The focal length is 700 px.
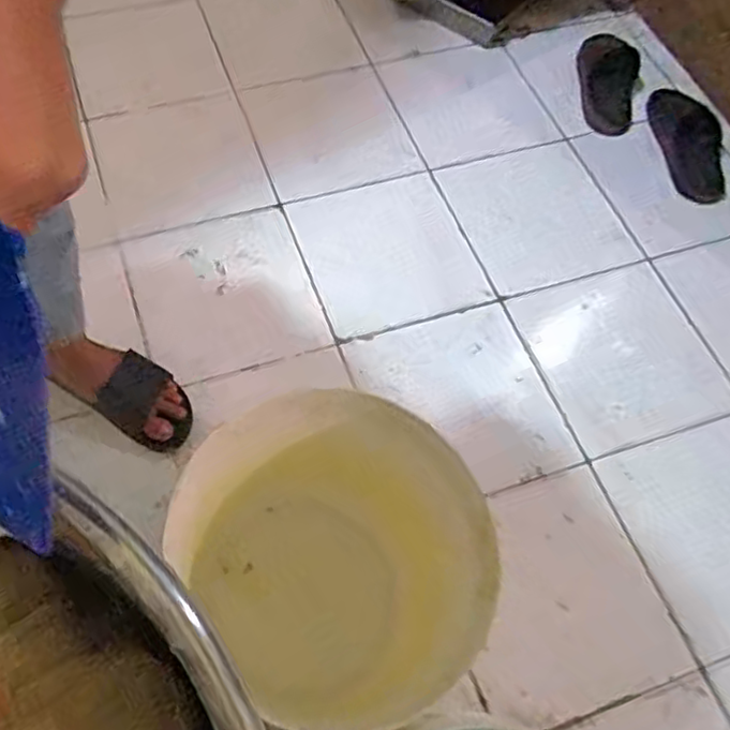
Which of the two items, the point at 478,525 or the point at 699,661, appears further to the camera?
the point at 699,661

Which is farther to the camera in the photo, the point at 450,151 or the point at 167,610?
the point at 450,151

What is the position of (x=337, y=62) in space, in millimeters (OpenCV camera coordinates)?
(-65, -681, 1543)

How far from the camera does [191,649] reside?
0.312m

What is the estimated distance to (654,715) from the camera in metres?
0.970

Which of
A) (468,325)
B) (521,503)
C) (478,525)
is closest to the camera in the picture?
(478,525)

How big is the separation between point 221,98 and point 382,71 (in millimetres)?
345

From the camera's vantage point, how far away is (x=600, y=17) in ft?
5.202

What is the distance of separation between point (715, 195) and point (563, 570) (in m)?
0.799

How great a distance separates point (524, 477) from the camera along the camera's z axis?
3.617ft

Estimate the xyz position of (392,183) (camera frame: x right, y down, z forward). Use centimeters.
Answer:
(5.0, -35.6, 137.1)

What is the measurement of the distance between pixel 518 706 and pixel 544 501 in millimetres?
277

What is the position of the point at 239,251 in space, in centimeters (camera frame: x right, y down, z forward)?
(-22.1, -20.0, 119.7)

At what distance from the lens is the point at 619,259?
1.332 meters

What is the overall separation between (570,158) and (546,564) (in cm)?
81.3

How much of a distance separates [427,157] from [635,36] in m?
0.562

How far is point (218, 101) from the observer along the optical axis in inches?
56.04

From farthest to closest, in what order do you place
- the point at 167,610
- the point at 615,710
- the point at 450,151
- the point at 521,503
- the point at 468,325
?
the point at 450,151, the point at 468,325, the point at 521,503, the point at 615,710, the point at 167,610

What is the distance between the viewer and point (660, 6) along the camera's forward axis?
61.96 inches

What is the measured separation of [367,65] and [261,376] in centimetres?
75.8

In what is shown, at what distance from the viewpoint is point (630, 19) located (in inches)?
63.00

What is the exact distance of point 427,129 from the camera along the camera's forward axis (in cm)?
143.0

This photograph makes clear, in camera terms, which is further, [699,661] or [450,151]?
[450,151]
